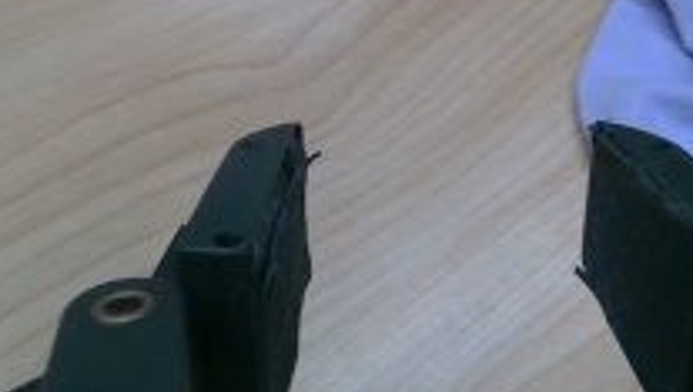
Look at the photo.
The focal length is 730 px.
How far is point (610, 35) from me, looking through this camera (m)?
about 0.209 m
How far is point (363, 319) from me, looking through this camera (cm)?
about 16.6 cm
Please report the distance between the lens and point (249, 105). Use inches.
about 7.7 in
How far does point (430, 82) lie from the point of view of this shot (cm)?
about 20.2 cm
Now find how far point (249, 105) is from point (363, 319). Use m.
about 0.067 m
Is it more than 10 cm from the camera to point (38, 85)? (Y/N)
Y
